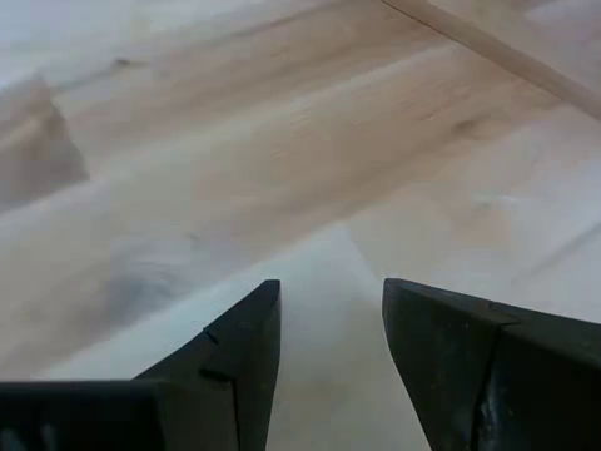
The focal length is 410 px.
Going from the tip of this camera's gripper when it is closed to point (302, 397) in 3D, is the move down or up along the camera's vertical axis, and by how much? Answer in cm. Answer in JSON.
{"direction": "down", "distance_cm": 2.5}

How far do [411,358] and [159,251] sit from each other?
0.234ft

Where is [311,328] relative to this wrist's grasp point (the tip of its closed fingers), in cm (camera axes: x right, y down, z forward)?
(-0.5, 0.9, 0.3)

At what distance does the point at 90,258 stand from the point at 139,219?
0.054ft

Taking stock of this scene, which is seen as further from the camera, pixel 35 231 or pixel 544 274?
pixel 544 274

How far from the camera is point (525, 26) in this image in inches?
6.65

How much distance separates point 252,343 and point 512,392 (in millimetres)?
40

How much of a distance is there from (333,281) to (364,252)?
0.045 ft

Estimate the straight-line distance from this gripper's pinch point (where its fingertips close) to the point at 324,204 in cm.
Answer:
3.2

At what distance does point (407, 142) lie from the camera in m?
0.142

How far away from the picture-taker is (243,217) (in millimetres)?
121

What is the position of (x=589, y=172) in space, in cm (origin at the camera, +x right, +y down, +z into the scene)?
(10.9, -2.0, 15.3)

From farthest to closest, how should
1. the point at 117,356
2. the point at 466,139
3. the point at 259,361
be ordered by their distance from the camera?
the point at 466,139 > the point at 117,356 > the point at 259,361

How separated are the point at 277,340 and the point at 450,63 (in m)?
0.129

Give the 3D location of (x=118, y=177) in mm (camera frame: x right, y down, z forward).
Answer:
(-53, -14, 118)

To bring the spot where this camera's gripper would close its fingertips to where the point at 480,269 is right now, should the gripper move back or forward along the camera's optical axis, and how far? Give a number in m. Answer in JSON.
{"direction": "forward", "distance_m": 0.020}

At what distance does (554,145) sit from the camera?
0.155 metres

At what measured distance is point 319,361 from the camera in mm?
110

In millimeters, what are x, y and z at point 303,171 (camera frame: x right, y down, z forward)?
(1, -17, 130)

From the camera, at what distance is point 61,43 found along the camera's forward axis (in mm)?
130

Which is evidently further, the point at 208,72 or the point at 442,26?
the point at 442,26

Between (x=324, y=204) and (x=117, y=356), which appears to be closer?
(x=117, y=356)

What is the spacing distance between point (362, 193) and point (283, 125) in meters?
0.034

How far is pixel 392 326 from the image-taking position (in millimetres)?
97

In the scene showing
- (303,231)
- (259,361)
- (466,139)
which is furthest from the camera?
(466,139)

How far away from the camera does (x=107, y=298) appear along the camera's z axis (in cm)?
10.5

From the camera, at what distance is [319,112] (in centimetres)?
14.0
